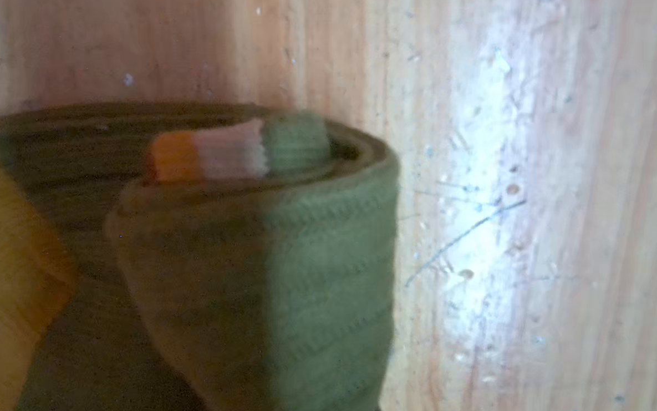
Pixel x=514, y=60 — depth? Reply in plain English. From the lens, pixel x=514, y=60 is about 3.5 in away.
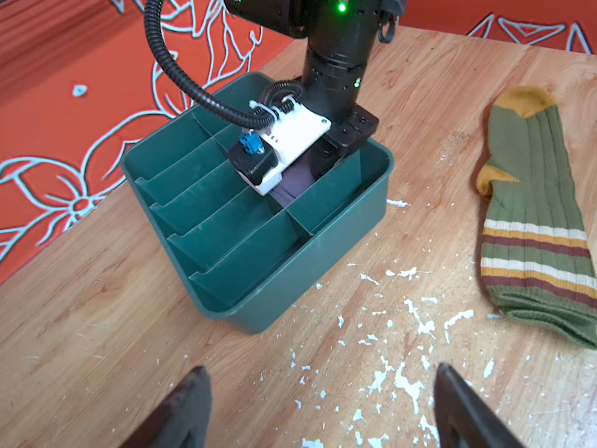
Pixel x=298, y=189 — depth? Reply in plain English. From the lens, pixel x=298, y=189 is about 13.6 in away.
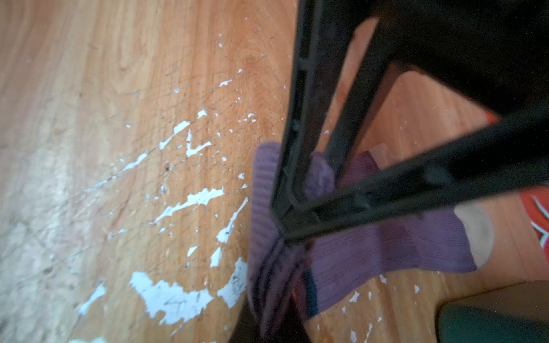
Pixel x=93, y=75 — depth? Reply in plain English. From the lens, pixel x=93, y=75 is about 4.2 in away.
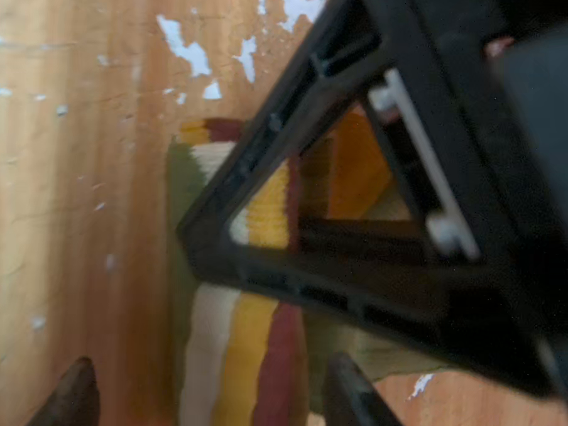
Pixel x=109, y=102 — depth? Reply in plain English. From the lens, pixel x=109, y=102 is about 4.3 in away.
